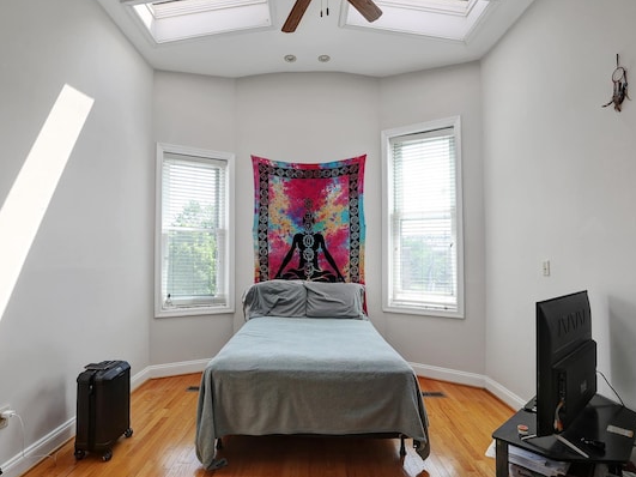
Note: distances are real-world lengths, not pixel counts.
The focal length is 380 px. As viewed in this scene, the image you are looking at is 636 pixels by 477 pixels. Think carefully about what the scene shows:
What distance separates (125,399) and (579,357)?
2.58 metres

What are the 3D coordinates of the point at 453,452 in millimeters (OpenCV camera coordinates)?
(841, 1339, 2463)

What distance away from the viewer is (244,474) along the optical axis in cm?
216

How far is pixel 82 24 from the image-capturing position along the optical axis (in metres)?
2.65

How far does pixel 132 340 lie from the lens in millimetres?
3395

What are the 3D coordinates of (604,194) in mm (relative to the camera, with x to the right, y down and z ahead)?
(1618, -250, 2257)

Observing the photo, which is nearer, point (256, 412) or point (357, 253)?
point (256, 412)

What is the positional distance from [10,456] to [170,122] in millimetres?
3050

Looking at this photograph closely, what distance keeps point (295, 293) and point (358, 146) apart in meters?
1.73

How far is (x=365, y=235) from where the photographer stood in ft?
13.5

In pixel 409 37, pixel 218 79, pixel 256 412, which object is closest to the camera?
pixel 256 412

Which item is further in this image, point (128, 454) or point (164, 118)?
point (164, 118)

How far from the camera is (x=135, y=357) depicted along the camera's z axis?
136 inches

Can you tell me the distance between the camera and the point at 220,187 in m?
4.17

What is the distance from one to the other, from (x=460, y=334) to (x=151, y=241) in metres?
3.17

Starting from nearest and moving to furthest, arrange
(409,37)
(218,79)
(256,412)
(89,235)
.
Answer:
(256,412), (89,235), (409,37), (218,79)

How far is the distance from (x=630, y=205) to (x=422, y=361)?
2.39 meters

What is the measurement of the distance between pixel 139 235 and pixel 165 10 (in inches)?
79.9

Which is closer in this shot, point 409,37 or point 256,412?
point 256,412

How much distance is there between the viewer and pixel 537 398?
160cm

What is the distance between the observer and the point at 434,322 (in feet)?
12.7

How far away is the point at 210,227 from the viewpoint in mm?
4094

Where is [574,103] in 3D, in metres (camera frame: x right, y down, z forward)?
(1.62, -0.86, 2.51)
